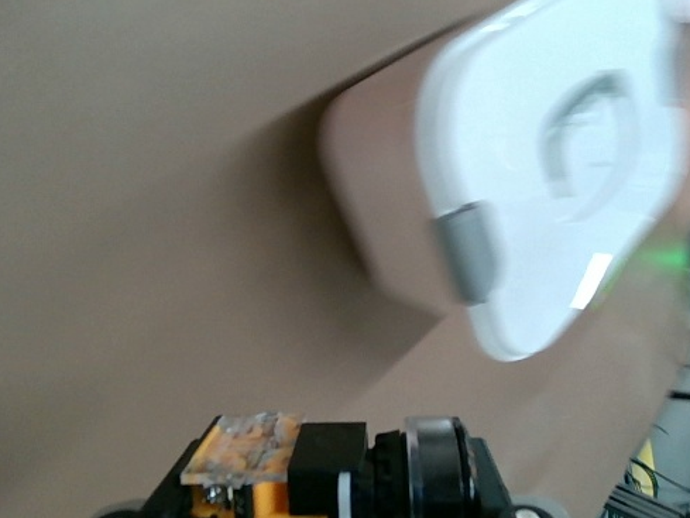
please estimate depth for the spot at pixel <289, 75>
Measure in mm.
422 mm
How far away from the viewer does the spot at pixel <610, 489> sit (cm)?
90.4 cm
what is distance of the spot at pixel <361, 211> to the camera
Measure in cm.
39.2 cm
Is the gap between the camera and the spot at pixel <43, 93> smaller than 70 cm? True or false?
true
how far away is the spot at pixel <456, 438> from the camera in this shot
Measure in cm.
13.7 cm
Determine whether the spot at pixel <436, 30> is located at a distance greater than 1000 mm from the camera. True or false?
false
